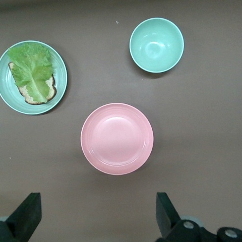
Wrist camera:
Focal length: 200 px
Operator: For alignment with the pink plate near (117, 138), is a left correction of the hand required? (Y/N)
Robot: N
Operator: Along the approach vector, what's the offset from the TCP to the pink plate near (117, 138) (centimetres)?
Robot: Approx. 38.9 cm.
